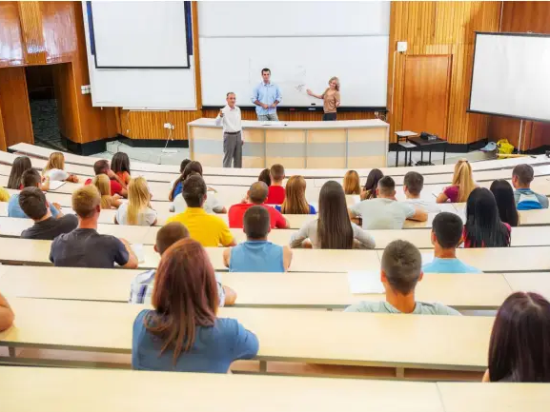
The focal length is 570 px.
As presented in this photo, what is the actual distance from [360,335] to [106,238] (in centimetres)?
176

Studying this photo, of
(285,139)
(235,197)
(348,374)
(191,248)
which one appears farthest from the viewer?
(285,139)

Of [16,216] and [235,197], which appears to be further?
[235,197]

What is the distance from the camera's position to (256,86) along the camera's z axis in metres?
9.87

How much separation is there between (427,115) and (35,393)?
31.9 feet

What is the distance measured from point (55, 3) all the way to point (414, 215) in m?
8.13

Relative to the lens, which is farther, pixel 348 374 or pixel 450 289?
pixel 450 289

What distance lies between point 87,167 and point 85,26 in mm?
3901

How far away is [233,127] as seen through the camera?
28.6 feet

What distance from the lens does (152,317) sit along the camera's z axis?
205 centimetres

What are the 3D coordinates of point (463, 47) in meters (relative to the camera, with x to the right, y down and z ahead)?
(3.32, -2.80, 10.18)

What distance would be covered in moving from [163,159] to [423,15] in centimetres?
532

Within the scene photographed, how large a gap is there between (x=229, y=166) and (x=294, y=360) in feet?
22.6

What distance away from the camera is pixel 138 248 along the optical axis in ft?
12.1

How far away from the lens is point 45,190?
20.5 feet

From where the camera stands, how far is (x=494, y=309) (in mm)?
2733

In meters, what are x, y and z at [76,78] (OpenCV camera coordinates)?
(-3.69, -2.38, 10.62)

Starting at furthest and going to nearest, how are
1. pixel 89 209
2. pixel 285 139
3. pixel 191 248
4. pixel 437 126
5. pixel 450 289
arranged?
pixel 437 126, pixel 285 139, pixel 89 209, pixel 450 289, pixel 191 248

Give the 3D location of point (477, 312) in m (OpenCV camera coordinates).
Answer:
(1.14, 0.60, 3.27)

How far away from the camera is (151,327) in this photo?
203 centimetres

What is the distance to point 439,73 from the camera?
33.9 ft

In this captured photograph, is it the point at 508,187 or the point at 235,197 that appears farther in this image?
the point at 235,197

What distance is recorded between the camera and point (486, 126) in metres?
10.9
